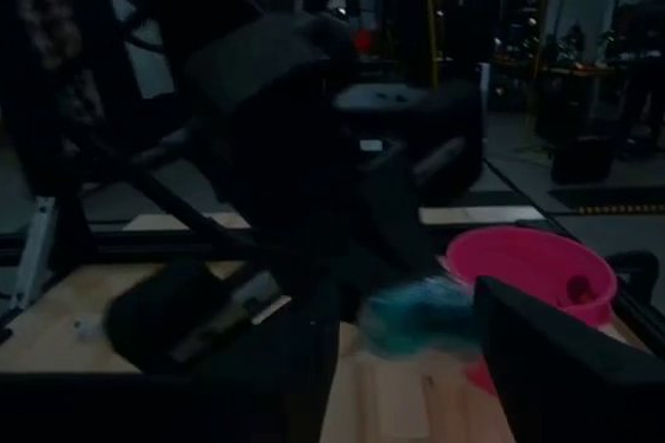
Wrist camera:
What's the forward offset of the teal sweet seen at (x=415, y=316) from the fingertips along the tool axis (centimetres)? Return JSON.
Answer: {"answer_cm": 1.5}
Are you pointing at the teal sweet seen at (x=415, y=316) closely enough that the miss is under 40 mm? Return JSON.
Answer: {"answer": true}
